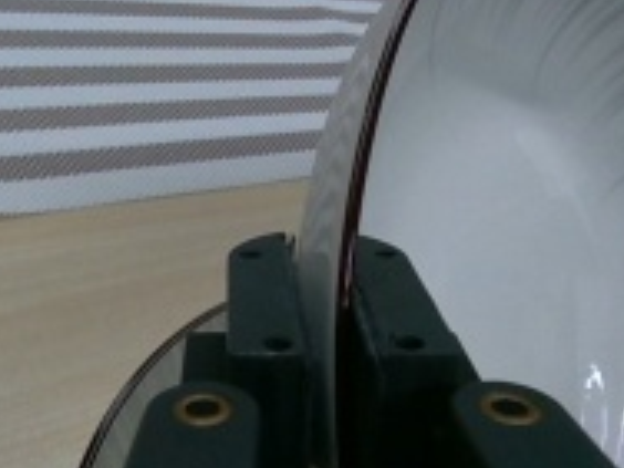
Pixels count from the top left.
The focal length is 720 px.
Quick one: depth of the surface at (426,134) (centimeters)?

Approximately 16.9 cm.

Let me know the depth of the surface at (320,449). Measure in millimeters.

81 mm or so.

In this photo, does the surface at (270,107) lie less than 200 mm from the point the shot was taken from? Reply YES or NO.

NO

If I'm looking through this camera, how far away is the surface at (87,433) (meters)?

It's roughly 0.184 m from the lens.

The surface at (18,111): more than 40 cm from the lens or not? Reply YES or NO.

NO

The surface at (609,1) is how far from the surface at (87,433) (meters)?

roughly 0.172 m

